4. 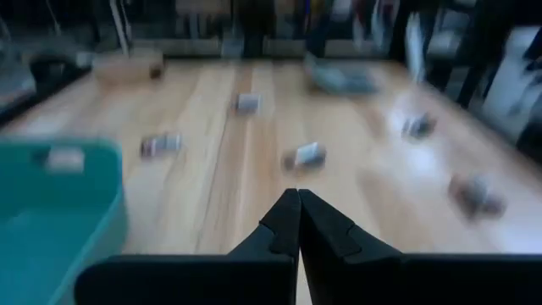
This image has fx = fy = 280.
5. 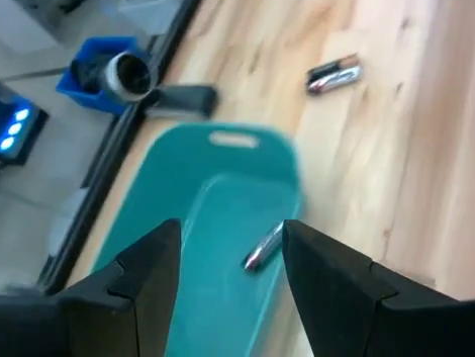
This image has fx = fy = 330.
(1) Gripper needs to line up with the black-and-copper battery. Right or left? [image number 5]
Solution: right
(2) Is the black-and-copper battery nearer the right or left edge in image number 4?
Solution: left
